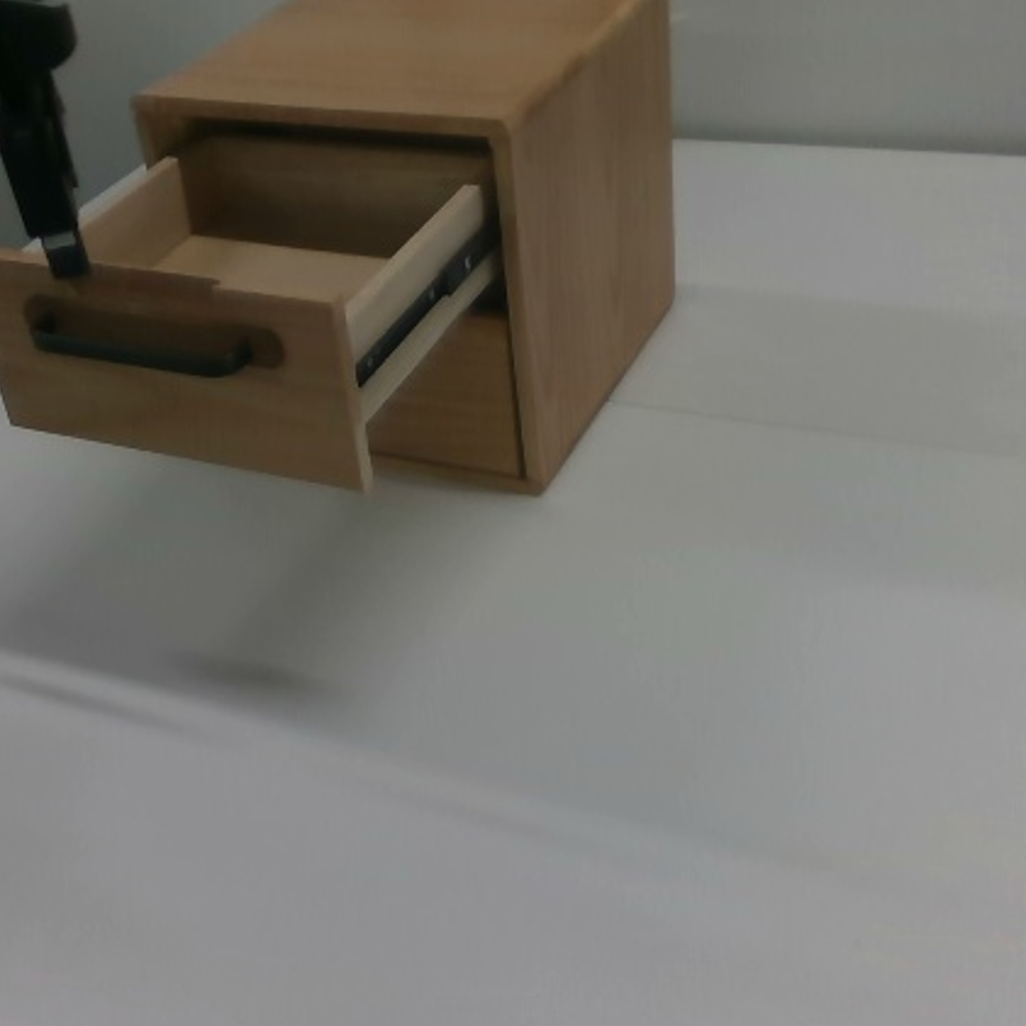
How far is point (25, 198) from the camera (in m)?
0.771
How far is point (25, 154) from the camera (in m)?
0.758
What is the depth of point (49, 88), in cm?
81.8
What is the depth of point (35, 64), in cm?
76.3
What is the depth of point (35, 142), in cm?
75.5
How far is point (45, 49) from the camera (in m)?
0.762
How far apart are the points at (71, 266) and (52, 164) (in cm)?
7.7
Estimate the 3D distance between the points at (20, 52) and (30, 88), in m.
0.021
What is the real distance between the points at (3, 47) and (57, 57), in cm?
3.0
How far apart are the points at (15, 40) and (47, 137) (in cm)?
5.0
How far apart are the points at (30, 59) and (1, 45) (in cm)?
1.7
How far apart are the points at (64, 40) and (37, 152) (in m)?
0.062
